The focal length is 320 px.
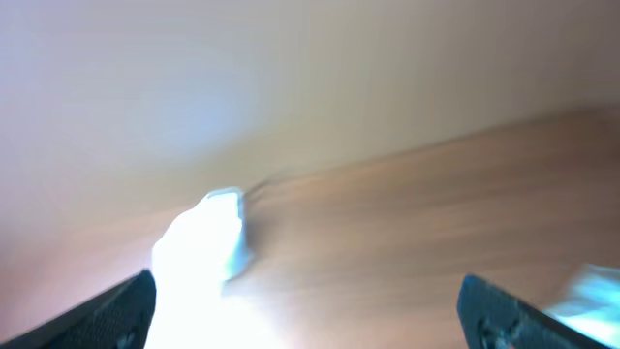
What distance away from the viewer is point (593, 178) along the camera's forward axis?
19.18 inches

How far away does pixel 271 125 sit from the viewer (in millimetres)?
533

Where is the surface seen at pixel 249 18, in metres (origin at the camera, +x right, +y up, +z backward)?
(-0.072, 0.193, -0.391)

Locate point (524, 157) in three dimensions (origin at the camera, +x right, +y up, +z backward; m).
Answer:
(0.380, 0.027, -0.544)

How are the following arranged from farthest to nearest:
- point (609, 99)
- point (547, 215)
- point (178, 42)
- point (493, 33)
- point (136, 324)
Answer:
1. point (609, 99)
2. point (547, 215)
3. point (493, 33)
4. point (178, 42)
5. point (136, 324)

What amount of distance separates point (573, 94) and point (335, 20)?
0.45 metres

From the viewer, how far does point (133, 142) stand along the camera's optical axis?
53.0cm

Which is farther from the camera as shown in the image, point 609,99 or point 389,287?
point 609,99

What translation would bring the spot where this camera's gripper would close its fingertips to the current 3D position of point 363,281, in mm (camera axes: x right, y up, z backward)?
(91, -138, -407)

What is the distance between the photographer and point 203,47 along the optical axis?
41.4 cm

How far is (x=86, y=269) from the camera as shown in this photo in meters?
0.70

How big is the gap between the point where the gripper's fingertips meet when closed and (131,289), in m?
0.05

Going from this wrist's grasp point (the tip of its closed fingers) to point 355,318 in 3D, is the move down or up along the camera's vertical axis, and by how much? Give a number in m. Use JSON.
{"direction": "down", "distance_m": 0.184}

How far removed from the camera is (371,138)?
580 millimetres

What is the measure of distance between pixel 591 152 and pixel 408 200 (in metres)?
0.30

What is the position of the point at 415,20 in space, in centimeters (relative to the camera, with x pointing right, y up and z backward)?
(14.3, 20.2, -41.5)

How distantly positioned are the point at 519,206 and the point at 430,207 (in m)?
0.13

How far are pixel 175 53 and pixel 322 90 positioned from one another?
21.3cm

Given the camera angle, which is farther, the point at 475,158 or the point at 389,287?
the point at 475,158

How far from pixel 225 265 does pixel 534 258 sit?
503mm

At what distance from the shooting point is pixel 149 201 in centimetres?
66.2

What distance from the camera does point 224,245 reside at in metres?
0.57

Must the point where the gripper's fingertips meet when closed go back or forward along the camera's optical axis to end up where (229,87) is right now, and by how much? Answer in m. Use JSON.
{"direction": "forward", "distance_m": 0.371}

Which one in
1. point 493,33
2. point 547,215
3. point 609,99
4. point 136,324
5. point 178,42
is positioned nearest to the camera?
point 136,324

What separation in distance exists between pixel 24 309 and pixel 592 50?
1.18 meters

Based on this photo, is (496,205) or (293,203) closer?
(496,205)

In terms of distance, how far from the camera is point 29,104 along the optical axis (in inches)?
17.75
